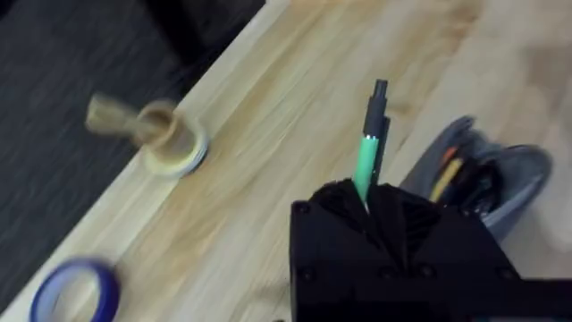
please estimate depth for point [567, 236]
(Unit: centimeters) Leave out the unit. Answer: 33.5
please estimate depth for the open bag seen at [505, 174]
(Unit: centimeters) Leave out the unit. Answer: 33.8
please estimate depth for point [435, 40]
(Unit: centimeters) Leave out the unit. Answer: 46.3
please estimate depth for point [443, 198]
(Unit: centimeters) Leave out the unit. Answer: 33.4
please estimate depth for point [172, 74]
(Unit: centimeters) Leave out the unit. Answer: 173.4
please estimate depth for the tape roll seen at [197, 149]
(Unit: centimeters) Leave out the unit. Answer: 43.6
